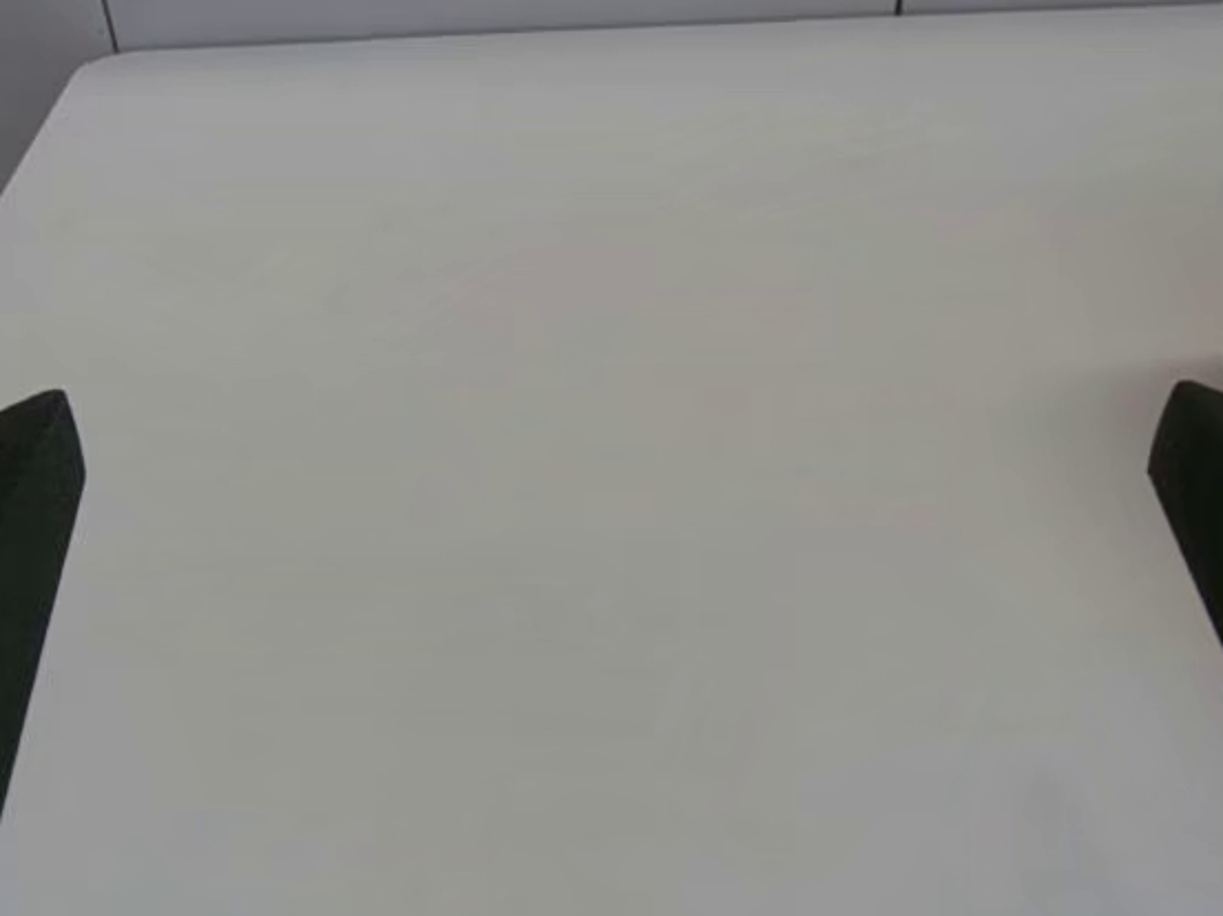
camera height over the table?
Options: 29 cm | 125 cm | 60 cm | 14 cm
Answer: 29 cm
